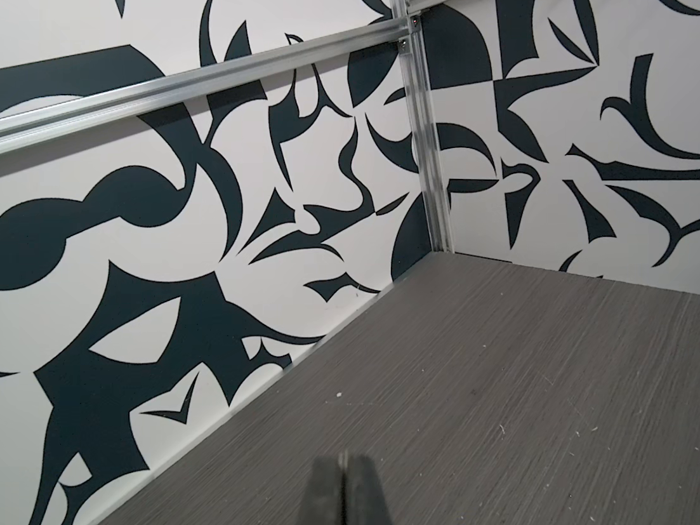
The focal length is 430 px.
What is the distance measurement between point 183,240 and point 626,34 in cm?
65.1

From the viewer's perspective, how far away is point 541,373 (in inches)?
21.02

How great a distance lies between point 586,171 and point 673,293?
20.7 cm

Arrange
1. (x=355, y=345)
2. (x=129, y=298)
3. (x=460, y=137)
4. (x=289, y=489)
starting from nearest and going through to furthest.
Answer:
(x=289, y=489) < (x=129, y=298) < (x=355, y=345) < (x=460, y=137)

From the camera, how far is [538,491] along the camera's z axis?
0.408 m

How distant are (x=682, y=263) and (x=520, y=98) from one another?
33.8 centimetres

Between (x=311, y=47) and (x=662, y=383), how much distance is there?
23.58 inches

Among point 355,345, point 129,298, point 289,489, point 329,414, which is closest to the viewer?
point 289,489

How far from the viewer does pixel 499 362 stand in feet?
1.862

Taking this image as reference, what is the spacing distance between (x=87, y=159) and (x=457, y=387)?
0.504 meters

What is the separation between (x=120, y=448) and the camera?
52.2 cm

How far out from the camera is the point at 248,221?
610 millimetres

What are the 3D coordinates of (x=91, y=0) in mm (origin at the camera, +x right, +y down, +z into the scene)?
(-280, -265, 438)

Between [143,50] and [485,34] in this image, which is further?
[485,34]

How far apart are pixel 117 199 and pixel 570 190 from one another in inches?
26.84

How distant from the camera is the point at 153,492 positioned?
50.6 cm

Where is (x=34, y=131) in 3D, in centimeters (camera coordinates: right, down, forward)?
(-31.6, -12.3, 40.9)

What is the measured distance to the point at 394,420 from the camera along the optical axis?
1.713 feet

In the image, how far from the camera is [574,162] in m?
0.697

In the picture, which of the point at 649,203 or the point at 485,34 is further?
the point at 485,34

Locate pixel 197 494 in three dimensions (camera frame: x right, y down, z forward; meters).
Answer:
(-0.176, 0.247, 0.491)

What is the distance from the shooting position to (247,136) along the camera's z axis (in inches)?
23.29

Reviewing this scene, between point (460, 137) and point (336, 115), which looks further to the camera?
point (460, 137)
